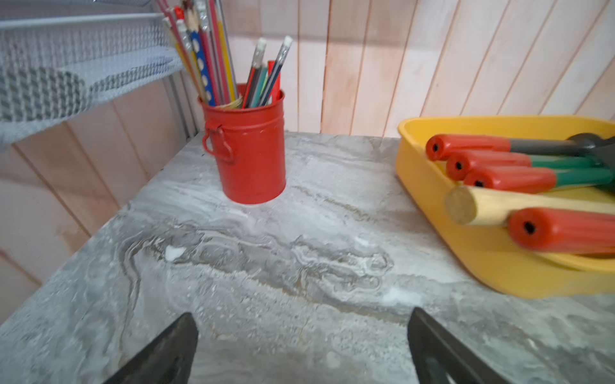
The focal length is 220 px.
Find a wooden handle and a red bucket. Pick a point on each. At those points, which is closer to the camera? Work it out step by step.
Wooden handle: at (477, 205), depth ≈ 13.2 cm
Red bucket: at (246, 132), depth ≈ 22.1 cm
Comparison: 13.2 < 22.1
Closer to the camera: wooden handle
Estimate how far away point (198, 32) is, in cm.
18.1
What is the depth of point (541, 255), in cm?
14.3
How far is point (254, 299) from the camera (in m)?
0.187
